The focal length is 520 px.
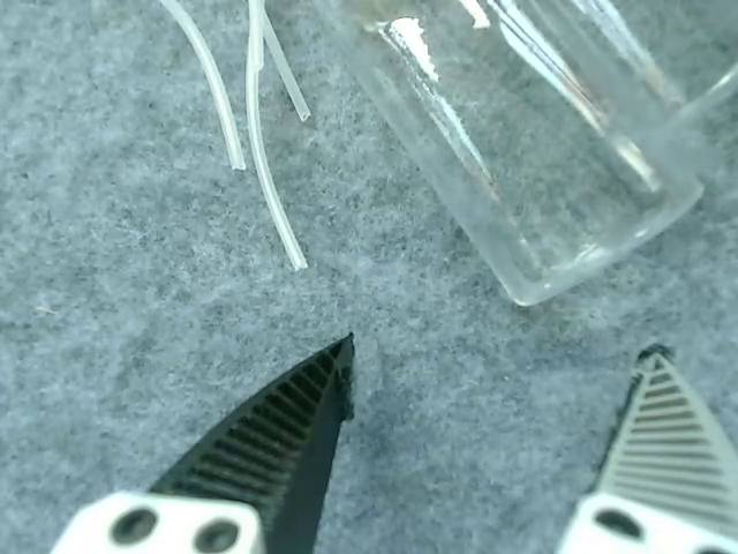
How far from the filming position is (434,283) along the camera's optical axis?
134 mm

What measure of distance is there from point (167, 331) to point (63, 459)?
0.149ft

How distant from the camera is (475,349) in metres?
0.132

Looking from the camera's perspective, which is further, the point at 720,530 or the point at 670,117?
the point at 670,117

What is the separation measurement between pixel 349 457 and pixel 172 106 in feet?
0.348

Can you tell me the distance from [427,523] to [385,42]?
0.409ft

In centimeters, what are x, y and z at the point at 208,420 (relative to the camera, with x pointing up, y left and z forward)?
(-3.8, 4.3, 13.9)

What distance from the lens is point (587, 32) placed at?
133mm

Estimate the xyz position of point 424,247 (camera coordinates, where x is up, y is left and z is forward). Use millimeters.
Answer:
(8, -15, 135)

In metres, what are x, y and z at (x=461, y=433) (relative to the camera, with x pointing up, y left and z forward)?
(-0.039, -0.024, 0.131)

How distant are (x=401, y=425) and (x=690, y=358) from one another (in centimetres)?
7.2

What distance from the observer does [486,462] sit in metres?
0.130

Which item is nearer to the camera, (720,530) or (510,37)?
(720,530)

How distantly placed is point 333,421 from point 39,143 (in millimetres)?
115

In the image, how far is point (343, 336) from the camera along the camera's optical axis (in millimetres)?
136

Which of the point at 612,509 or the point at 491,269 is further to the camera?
the point at 491,269

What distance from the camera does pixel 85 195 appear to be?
0.146m

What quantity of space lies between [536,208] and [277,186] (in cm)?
6.8

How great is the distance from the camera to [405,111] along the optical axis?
0.451ft

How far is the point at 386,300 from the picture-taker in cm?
13.5

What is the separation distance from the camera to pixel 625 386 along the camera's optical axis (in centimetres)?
12.8
